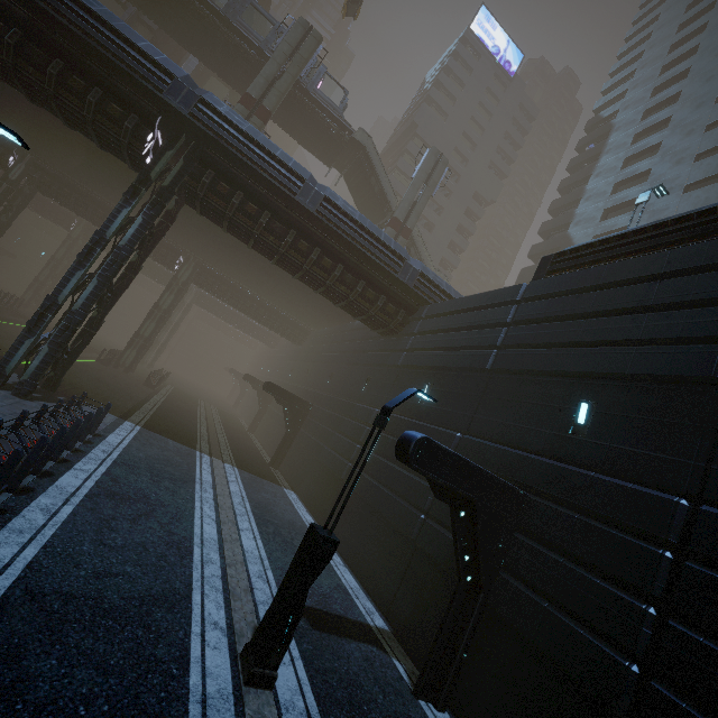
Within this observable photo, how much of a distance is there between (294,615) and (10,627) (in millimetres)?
3818

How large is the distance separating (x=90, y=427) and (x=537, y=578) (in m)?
13.5

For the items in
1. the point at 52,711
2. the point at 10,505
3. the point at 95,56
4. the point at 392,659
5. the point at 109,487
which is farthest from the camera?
the point at 95,56

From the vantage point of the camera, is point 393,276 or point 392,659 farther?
point 393,276

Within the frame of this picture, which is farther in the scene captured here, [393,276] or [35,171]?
[35,171]

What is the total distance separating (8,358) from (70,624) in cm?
1184

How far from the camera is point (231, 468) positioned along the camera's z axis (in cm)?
1845

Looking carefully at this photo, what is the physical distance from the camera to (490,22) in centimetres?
5388

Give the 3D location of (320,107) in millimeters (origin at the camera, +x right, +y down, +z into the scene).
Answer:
(-3234, -21047, 30000)

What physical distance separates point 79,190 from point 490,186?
2006 inches

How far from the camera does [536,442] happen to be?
31.0 ft

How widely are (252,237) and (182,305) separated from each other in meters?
35.2

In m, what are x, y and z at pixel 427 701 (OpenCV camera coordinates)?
(1.48, 7.37, 7.72)

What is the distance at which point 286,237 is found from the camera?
1634 centimetres

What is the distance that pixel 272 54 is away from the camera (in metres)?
28.5

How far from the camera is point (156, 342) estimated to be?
45219mm

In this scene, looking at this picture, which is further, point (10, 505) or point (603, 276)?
point (603, 276)

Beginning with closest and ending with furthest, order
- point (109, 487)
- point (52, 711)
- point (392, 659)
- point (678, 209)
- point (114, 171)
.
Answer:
point (52, 711) < point (392, 659) < point (109, 487) < point (114, 171) < point (678, 209)

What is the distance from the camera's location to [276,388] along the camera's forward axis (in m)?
24.0

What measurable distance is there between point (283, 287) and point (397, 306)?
12824 mm

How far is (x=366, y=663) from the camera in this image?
796 centimetres

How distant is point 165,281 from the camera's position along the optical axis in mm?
45469

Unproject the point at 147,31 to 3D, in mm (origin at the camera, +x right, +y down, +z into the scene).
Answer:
(-19642, -30374, 33344)
